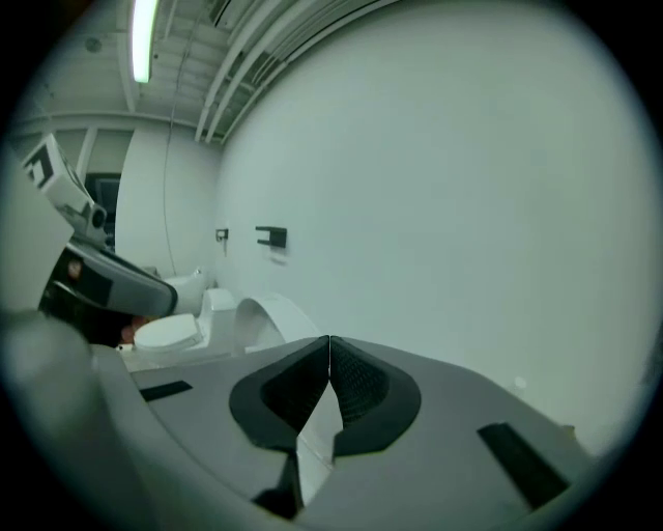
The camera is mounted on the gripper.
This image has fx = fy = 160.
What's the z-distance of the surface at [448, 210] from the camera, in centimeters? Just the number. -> 32.6
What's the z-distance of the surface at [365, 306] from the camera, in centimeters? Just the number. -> 48.7
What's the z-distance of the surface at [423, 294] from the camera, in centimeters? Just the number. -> 37.4
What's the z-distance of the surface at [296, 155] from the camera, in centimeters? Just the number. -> 69.8
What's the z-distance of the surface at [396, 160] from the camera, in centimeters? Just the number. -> 40.2
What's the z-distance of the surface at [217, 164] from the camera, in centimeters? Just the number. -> 205.6
